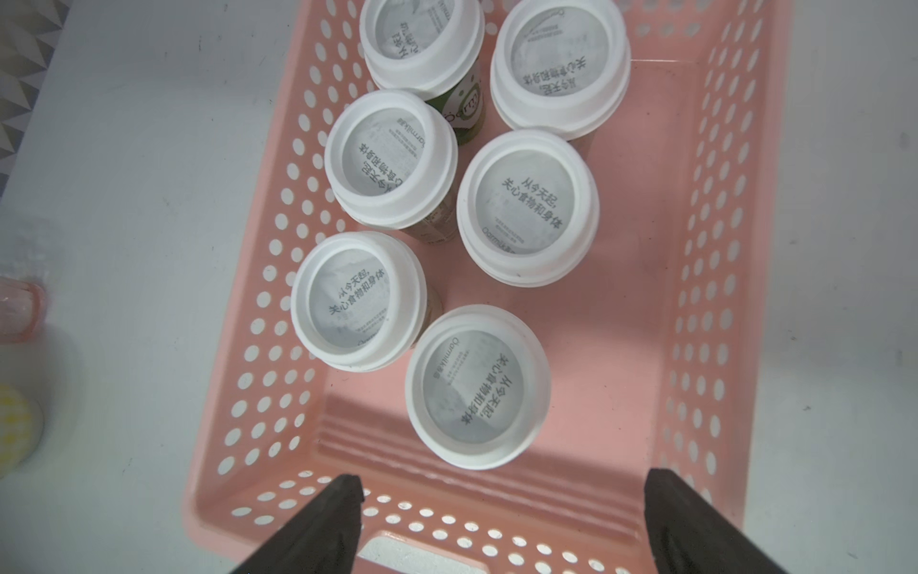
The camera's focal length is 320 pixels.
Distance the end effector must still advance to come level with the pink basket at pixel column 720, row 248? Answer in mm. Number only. 101
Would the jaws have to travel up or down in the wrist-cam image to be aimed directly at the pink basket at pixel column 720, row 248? up
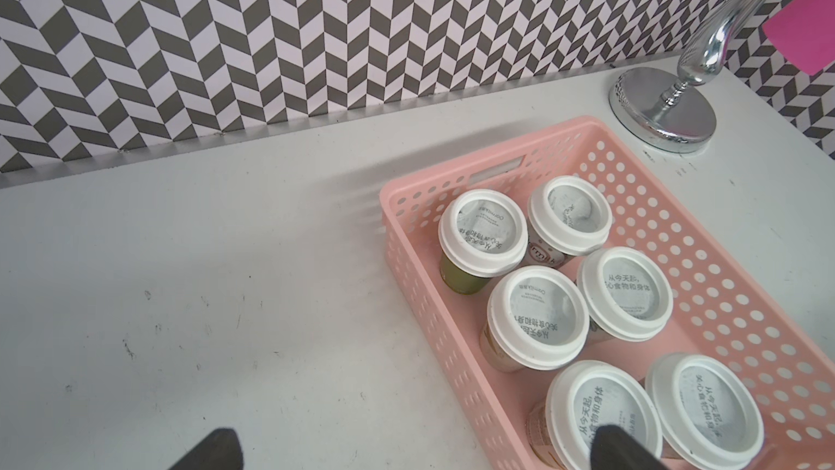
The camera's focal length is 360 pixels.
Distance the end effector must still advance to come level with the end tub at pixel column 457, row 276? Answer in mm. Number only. 200
